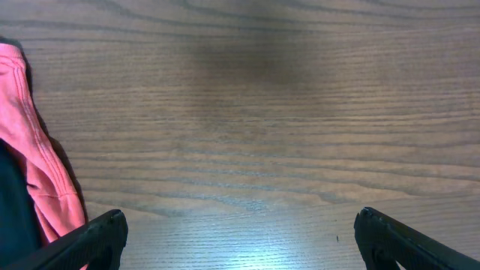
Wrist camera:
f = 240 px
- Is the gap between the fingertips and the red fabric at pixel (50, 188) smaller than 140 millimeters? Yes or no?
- No.
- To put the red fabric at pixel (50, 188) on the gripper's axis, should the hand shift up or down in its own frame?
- Down.
